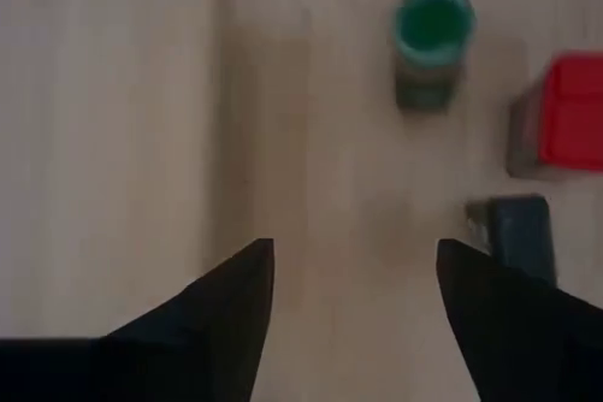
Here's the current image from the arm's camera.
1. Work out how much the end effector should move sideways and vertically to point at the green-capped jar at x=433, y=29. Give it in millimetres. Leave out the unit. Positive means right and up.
[48, 65]
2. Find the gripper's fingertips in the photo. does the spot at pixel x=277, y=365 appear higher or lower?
Lower
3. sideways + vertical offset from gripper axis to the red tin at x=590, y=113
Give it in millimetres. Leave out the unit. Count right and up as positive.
[135, 23]
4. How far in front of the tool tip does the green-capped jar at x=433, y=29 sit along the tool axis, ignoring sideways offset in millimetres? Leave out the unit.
123
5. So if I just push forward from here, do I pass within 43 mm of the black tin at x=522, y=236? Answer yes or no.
No
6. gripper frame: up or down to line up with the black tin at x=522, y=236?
down
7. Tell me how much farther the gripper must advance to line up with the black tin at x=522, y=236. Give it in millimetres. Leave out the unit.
94
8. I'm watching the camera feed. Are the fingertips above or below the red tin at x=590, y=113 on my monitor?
Below
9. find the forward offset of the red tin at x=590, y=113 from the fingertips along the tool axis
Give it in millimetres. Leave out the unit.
115
